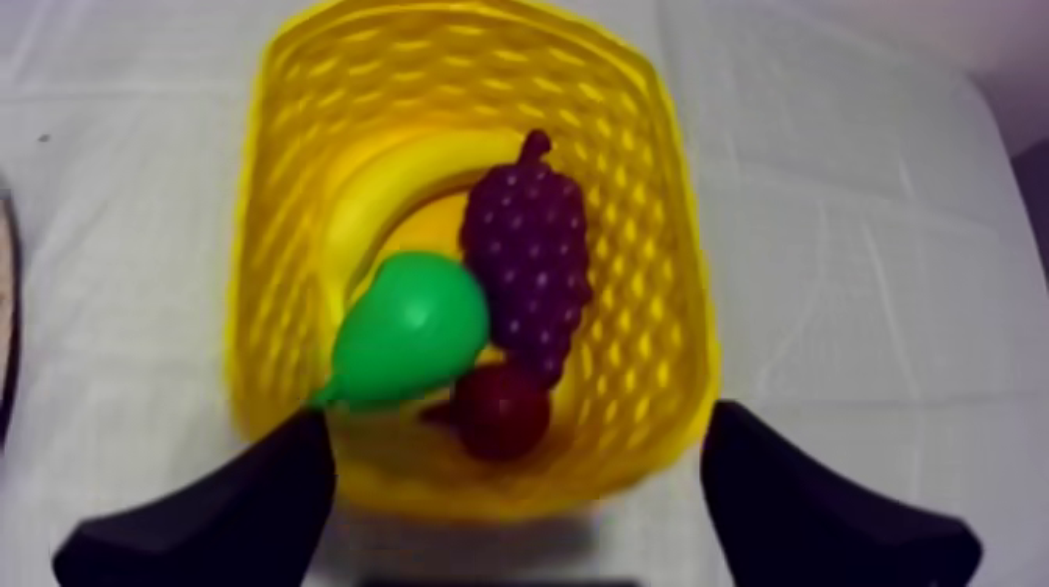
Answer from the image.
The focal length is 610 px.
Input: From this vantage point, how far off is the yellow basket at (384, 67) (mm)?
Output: 269
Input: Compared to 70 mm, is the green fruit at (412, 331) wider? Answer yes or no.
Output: no
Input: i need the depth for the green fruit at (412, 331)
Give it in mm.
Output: 236
